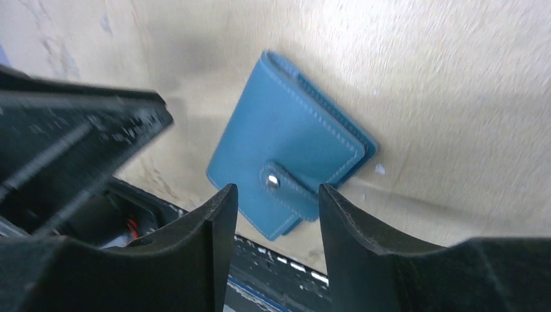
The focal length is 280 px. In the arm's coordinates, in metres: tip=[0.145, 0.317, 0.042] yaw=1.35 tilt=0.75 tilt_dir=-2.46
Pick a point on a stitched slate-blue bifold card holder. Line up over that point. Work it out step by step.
Stitched slate-blue bifold card holder: pixel (295, 146)
Spot straight below the gripper: (287, 182)
Gap right in the image ≈ 0.002 m
Gap up in the image ≈ 0.020 m
Image right, in the arm's axes = (cos(yaw), sin(yaw)) = (cos(1.35), sin(1.35)) = (0.219, 0.976)
Image up, in the arm's axes = (-sin(yaw), cos(yaw)) = (-0.976, 0.219)
Move = gap right × image right + gap up × image up = 0.002 × (0.219, 0.976) + 0.020 × (-0.976, 0.219) = (-0.019, 0.006) m
Goal = tip + move = (0.145, 0.317) + (-0.019, 0.006) = (0.126, 0.323) m
Length of the move = √((-0.019)² + 0.006²) = 0.01992 m
Lined up before moving (within 0.02 m)? 0.01992 < 0.02, so yes
